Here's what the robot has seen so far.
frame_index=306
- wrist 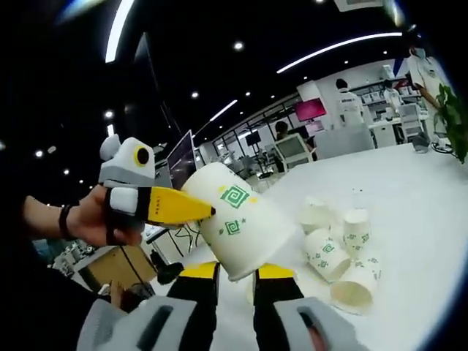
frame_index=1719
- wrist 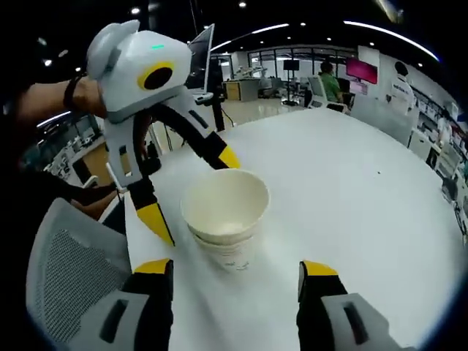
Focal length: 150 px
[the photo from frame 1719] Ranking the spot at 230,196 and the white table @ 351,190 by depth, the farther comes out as the white table @ 351,190.
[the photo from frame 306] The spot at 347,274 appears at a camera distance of 13.8 cm.
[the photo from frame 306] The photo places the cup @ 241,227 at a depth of 9.9 cm.
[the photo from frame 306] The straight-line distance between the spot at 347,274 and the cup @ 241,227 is 17.6 cm.
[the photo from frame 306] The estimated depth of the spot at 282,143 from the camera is 192.3 cm.
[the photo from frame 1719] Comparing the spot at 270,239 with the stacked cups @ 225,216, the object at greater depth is the spot at 270,239.
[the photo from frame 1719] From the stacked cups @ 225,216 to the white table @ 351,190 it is 28.7 cm.
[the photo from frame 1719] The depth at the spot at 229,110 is 343.3 cm.
